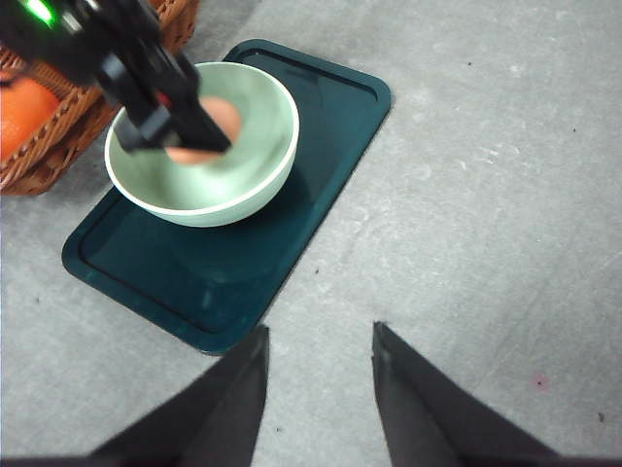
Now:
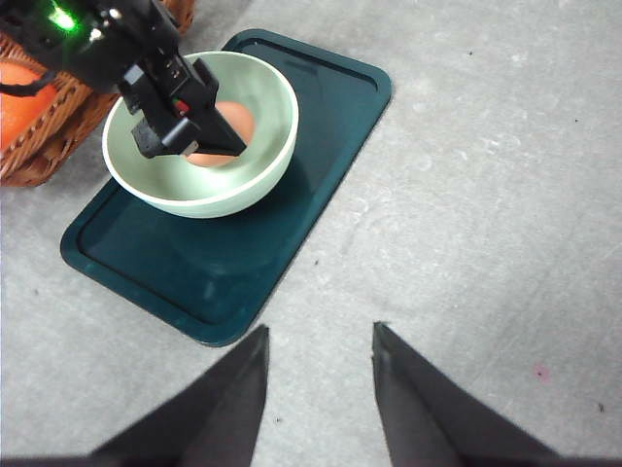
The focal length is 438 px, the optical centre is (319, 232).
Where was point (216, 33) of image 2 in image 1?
[217, 44]
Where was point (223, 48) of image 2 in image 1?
[224, 58]
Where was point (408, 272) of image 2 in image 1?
[408, 281]
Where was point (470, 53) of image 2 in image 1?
[469, 64]
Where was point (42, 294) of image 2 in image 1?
[43, 302]
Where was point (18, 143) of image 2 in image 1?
[21, 152]
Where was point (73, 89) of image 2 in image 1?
[76, 98]
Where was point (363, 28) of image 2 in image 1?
[363, 39]
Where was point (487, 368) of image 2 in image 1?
[487, 377]
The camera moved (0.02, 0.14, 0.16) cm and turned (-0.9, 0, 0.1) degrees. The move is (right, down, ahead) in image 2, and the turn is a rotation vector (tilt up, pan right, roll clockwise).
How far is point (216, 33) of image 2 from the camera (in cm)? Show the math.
Match in image 1: (217, 44)
Lens distortion: small
With the camera's turn undone = (217, 44) rotated by (0.9, 0, -0.1) degrees = (216, 36)
Parallax in y = 36 - 33 = 3 px, too small to triangulate
Depth by eye ~ 42.9 cm
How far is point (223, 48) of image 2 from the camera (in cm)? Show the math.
Match in image 1: (224, 58)
Lens distortion: small
With the camera's turn undone = (224, 58) rotated by (0.9, 0, -0.1) degrees = (223, 50)
Parallax in y = 50 - 48 = 2 px, too small to triangulate
Depth by eye ~ 41.2 cm
